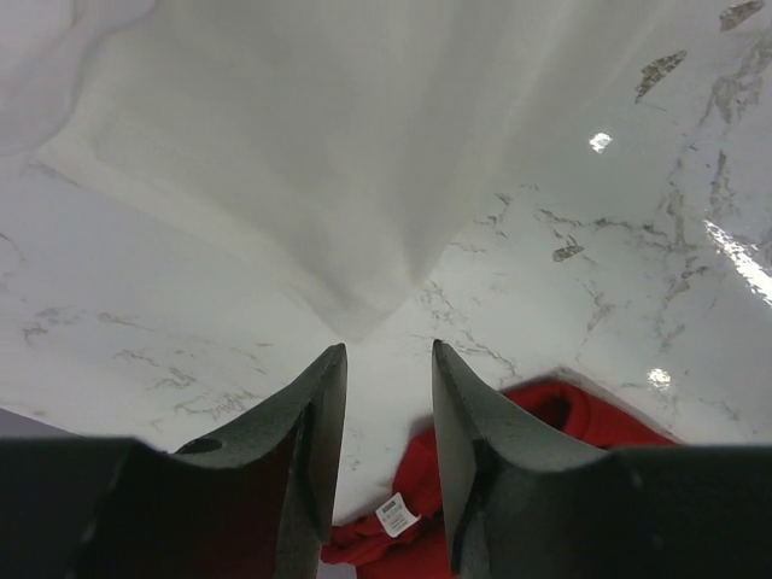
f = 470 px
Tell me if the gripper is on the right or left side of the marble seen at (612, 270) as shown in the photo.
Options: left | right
left
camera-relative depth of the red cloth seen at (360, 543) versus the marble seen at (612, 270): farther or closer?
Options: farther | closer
farther
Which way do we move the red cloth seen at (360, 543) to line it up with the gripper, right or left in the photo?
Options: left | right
right
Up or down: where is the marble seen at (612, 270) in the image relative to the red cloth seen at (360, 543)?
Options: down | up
up
